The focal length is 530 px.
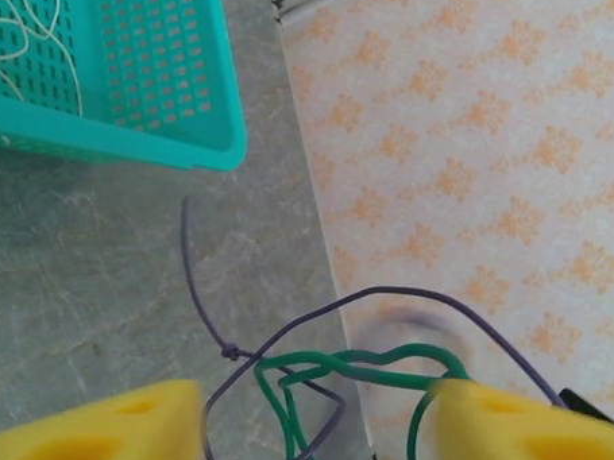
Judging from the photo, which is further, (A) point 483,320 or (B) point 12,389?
(A) point 483,320

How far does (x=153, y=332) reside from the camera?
0.384m

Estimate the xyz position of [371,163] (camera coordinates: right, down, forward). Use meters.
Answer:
(0.090, -0.092, 0.733)

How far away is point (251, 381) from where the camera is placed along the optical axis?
468mm

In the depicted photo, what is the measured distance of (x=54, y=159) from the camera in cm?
34.7

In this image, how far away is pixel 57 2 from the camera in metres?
0.371

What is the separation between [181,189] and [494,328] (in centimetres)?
41.8

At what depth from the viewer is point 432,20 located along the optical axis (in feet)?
2.287

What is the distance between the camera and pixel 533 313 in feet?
2.061

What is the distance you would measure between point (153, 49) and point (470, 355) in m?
0.509

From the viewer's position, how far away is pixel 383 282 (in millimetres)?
718

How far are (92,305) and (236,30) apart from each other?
1.268 feet

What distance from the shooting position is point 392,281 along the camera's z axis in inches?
28.06

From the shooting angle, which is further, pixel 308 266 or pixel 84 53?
pixel 308 266

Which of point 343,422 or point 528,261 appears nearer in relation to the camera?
point 343,422

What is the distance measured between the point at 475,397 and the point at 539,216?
60.2 cm

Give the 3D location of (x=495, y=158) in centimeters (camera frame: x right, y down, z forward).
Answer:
(23.5, -8.9, 65.4)

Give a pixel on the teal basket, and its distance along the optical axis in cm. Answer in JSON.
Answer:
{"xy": [172, 31], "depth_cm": 37.5}
